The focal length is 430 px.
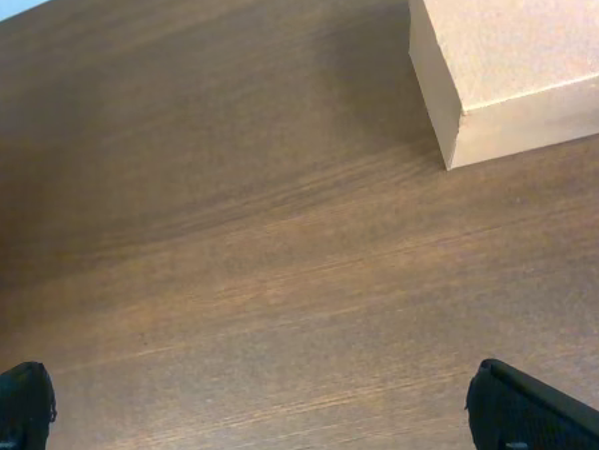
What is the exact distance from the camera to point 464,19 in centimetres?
31.3

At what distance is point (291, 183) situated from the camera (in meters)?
0.413

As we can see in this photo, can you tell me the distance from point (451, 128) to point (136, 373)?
336 mm

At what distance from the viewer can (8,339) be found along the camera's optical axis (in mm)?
421

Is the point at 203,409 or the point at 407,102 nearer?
the point at 203,409

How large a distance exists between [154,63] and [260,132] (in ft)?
0.586

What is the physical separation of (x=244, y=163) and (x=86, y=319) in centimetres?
22.0

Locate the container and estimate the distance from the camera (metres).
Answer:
(560, 58), 0.288 metres

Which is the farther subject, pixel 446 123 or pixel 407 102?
pixel 407 102

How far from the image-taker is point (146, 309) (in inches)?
15.78

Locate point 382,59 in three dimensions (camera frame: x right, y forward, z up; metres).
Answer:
(0.081, 0.438, 0.164)

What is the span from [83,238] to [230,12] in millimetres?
308

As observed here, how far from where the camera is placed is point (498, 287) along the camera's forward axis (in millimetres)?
345

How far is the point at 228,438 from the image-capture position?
34.8 centimetres

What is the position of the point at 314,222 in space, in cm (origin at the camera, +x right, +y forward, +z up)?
(1.2, 39.5, 0.2)

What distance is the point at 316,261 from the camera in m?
0.382

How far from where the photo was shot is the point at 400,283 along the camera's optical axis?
36.1 centimetres

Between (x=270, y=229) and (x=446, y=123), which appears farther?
(x=270, y=229)
